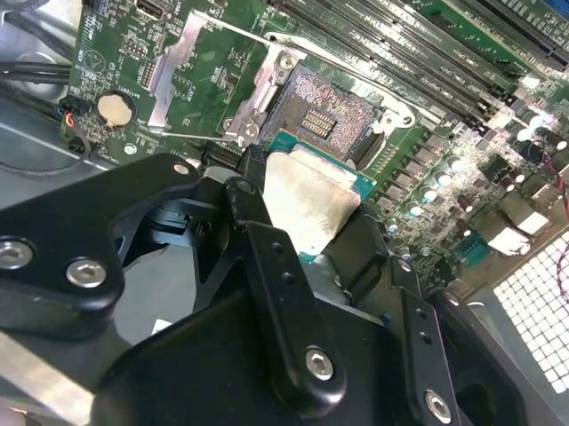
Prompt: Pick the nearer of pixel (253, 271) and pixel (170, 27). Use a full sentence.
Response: For pixel (253, 271) versus pixel (170, 27), closer to the camera is pixel (253, 271).

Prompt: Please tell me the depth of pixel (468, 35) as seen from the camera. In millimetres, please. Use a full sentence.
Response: Pixel (468, 35) has a depth from the camera of 173 mm.

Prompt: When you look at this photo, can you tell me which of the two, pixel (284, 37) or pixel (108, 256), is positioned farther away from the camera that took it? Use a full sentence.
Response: Of pixel (284, 37) and pixel (108, 256), the more remote from the camera is pixel (284, 37).

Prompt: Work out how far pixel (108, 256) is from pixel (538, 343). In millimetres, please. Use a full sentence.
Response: The 3D distance between pixel (108, 256) and pixel (538, 343) comes to 243 mm.

